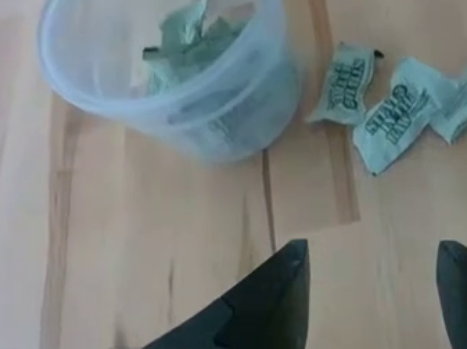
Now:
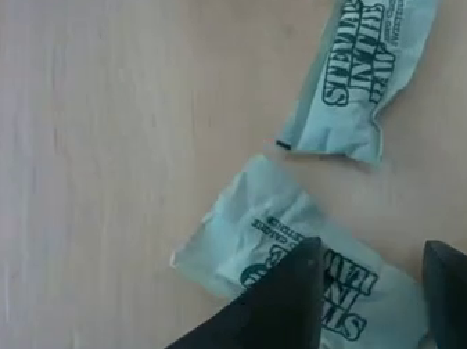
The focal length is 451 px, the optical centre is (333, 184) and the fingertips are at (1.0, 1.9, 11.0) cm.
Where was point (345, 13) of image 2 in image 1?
out of view
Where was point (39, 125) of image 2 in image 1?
[390, 258]
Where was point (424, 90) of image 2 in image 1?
out of view
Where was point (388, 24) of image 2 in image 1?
out of view
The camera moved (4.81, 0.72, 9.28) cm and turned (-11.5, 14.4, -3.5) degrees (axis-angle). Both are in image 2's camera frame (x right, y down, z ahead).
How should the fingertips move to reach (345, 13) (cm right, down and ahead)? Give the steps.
In image 1: out of view, so can't triangulate
Estimated depth: about 11.6 cm
Right of the camera = (x - centre x) * depth / focal length = (345 - 333) * 11.6 / 451 = 0.3 cm
Down from the camera = (y - centre y) * depth / focal length = (13 - 184) * 11.6 / 451 = -4.4 cm
From the fingertips = (right, down, depth) - fingertips = (0.3, -4.4, 11.6) - (1.0, 1.9, 11.0) = (-0.7, -6.3, 0.6) cm
If I closed now, would that point be between the fingertips? no
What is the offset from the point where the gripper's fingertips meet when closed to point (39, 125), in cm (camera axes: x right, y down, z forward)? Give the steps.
In image 1: (390, 258)
Lens distortion: small
With the camera's turn undone = (390, 258) rotated by (11.5, -14.4, 3.5) degrees = (274, 166)
Parallax in x = 274 - 39 = 235 px
Pixels from centre = 274 - 333 = -59 px
Depth = (focal length * move right - pixels from centre * move ahead) / parallax = (451 * 4.81 - (-59) * 9.28) / 235 = (2169.31 - (-547.52)) / 235 = 2716.83 / 235 = 11.6 cm
Right of the camera = (x - centre x) * depth / focal length = (39 - 333) * 11.6 / 451 = -7.6 cm
Down from the camera = (y - centre y) * depth / focal length = (125 - 184) * 11.6 / 451 = -1.5 cm
From the fingertips = (right, down, depth) - fingertips = (-7.6, -1.5, 11.6) - (1.0, 1.9, 11.0) = (-8.6, -3.4, 0.6) cm
If I closed now, would that point be between the fingertips? no
